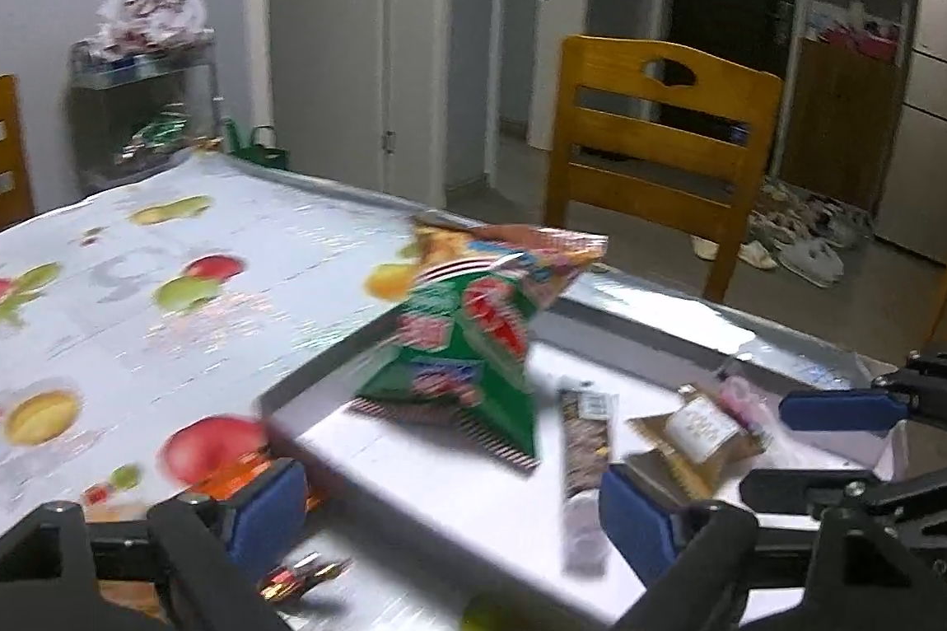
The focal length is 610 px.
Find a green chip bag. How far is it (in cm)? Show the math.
Pixel: (456, 366)
Edge pixels: (448, 423), (511, 225)
Apparent size = sqrt((511 - 448)^2 + (423 - 225)^2) = 208 px
Real size ≈ 11.2 cm
Depth = focal length * real size / apparent size = 610 * 11.2 / 208 = 32.8 cm
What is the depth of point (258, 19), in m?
1.612
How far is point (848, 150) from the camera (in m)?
2.723
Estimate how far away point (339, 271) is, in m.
0.488
